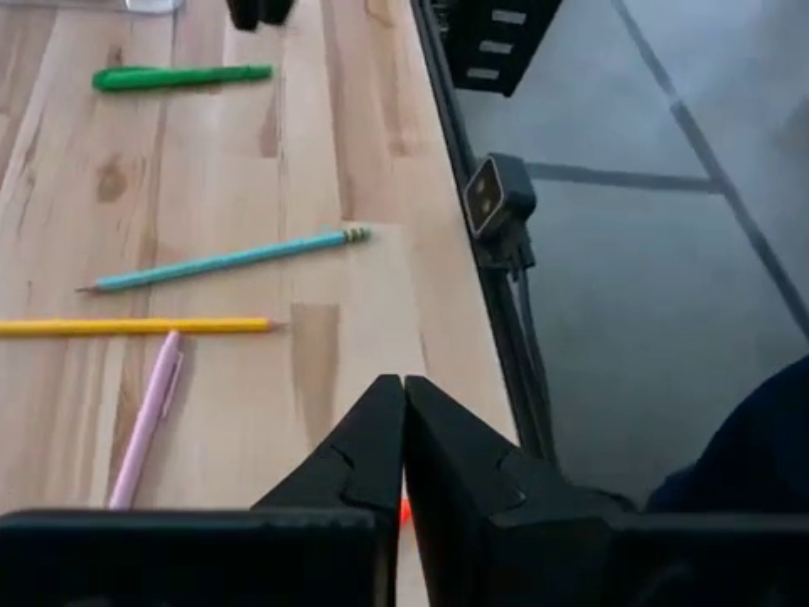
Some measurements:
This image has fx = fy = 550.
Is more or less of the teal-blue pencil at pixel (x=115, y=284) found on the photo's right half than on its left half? less
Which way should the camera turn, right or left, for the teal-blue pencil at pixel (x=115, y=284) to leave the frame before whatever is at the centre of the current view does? right
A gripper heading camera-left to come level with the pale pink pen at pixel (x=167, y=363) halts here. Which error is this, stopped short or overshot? stopped short
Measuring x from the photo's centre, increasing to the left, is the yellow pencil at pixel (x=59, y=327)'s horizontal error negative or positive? positive
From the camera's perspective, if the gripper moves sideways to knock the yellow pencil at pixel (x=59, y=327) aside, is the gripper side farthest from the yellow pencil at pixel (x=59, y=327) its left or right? right
